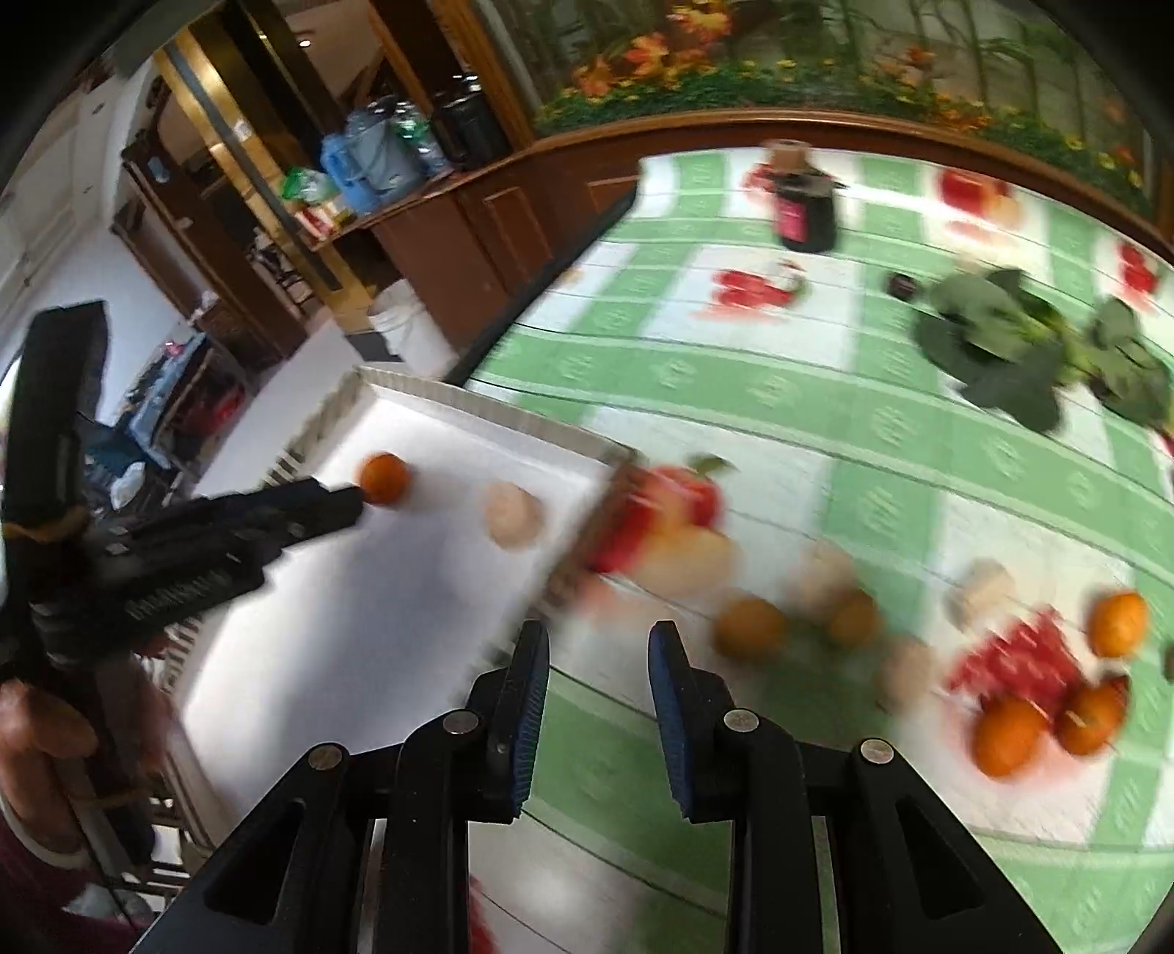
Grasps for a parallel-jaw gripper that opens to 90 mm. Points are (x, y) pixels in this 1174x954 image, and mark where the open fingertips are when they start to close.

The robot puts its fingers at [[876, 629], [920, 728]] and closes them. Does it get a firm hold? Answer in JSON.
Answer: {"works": false, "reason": "blocked"}

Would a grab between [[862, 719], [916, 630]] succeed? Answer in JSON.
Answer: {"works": true}

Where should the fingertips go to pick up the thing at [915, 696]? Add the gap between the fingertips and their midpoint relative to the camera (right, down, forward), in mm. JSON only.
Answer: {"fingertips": [[819, 715], [968, 643]], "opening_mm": 71, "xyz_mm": [116, 59, 134]}

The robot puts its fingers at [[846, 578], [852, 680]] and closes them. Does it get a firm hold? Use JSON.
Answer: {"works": false, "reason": "finger_hits_object"}

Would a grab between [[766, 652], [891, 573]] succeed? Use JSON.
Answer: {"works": false, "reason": "blocked"}

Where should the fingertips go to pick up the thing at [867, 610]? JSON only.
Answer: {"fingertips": [[776, 635], [863, 564]]}

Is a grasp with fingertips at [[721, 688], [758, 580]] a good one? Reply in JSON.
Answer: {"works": true}

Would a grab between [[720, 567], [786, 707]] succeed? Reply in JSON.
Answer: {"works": true}

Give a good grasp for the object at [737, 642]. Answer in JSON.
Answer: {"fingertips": [[729, 706], [759, 567]]}

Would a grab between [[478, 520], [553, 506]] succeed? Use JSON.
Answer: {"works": true}

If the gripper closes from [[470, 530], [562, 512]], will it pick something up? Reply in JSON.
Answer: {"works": true}

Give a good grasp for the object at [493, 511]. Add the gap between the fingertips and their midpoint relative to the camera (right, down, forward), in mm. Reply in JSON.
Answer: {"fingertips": [[474, 551], [552, 488]], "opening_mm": 50, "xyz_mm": [-38, -1, 222]}

